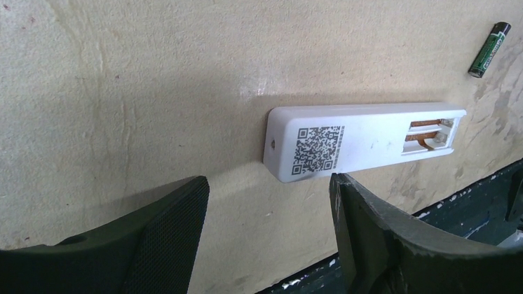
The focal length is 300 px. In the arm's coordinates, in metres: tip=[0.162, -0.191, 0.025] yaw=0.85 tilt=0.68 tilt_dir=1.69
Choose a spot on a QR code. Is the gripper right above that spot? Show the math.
QR code: at (318, 139)
Where the gripper would land: (266, 172)
Error right in the picture ≈ 0.024 m
Error up in the picture ≈ 0.017 m
Picture right, in the arm's axes = (cos(yaw), sin(yaw)) = (cos(0.85), sin(0.85)) = (0.660, 0.751)
Picture up, in the arm's axes = (-sin(yaw), cos(yaw)) = (-0.751, 0.660)
Move = error right × picture right + error up × picture up = 0.024 × (0.660, 0.751) + 0.017 × (-0.751, 0.660) = (0.003, 0.029) m
Goal = tip + move = (0.162, -0.191) + (0.003, 0.029) = (0.165, -0.162) m
Distance to move = √(0.003² + 0.029²) = 0.029 m
Lined up (within 0.02 m)? 0.029 ≥ 0.02, so no
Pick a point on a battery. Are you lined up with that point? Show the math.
Battery: at (496, 38)
Where the gripper would land: (266, 172)
Error right in the picture ≈ 0.191 m
Error up in the picture ≈ 0.063 m
Picture right, in the arm's axes = (cos(yaw), sin(yaw)) = (cos(0.85), sin(0.85)) = (0.660, 0.751)
Picture up, in the arm's axes = (-sin(yaw), cos(yaw)) = (-0.751, 0.660)
Move = error right × picture right + error up × picture up = 0.191 × (0.660, 0.751) + 0.063 × (-0.751, 0.660) = (0.079, 0.185) m
Goal = tip + move = (0.162, -0.191) + (0.079, 0.185) = (0.241, -0.006) m
Distance to move = √(0.079² + 0.185²) = 0.201 m
Lined up (within 0.02 m)? 0.201 ≥ 0.02, so no
